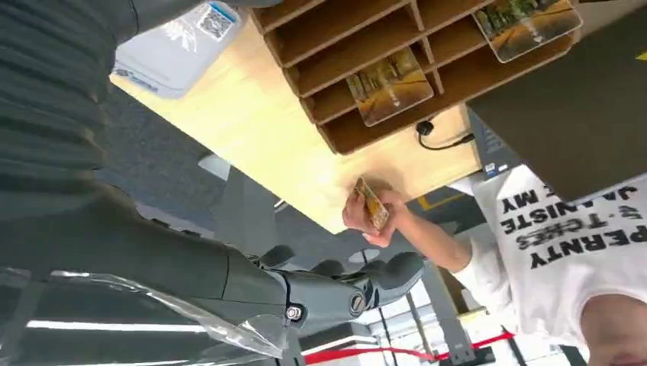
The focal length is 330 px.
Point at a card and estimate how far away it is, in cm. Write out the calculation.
Location: (389, 87)
Edges: (356, 102), (422, 70)
Size in pixels = sqrt((422 - 356)**2 + (102 - 70)**2) = 73 px
True size ~ 5.4 cm
Distance = focal length * true size / size in pixels = 330 * 5.4 / 73 = 24.4 cm
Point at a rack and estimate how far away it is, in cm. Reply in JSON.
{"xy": [329, 36], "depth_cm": 23.5}
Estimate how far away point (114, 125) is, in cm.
127.2
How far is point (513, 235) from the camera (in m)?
0.811
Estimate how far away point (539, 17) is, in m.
0.227
